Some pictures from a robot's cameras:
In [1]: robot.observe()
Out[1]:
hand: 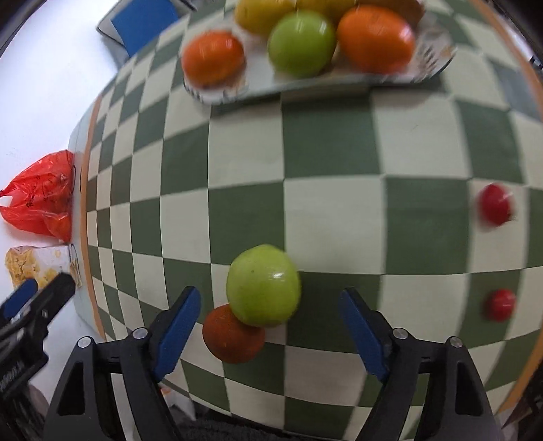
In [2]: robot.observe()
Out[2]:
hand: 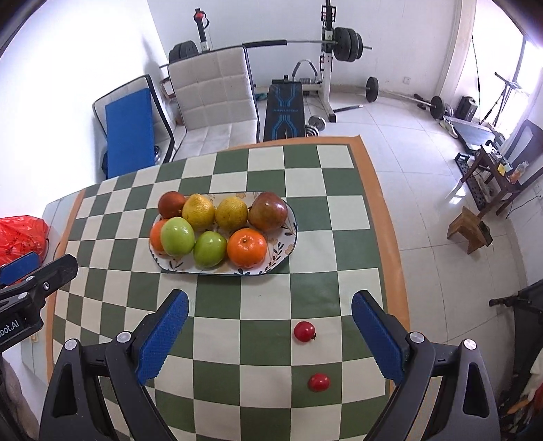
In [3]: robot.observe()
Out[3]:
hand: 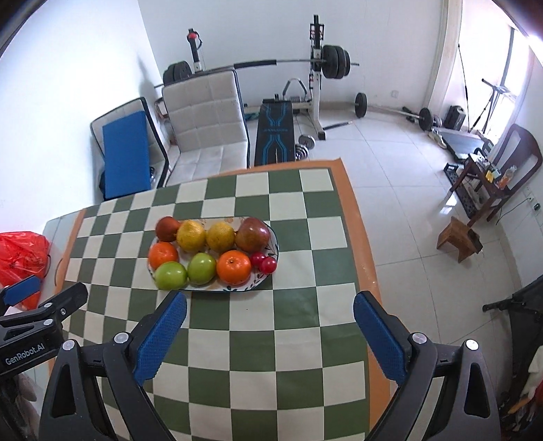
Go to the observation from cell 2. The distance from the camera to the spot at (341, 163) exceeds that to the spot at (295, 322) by fifteen centimetres.
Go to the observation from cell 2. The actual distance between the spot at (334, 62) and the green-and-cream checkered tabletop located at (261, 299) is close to two hundred thirty-two centimetres.
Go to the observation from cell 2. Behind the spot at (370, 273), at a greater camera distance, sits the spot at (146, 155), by fifty-six centimetres.
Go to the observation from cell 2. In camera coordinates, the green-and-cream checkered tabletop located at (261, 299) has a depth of thirty-three centimetres.
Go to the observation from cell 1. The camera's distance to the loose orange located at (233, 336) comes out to fifteen centimetres.
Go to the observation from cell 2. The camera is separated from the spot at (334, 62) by one hundred sixty-nine centimetres.
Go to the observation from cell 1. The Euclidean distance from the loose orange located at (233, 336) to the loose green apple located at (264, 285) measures six centimetres.
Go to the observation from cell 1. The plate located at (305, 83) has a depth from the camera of fifteen centimetres.
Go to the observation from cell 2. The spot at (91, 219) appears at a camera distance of forty-six centimetres.
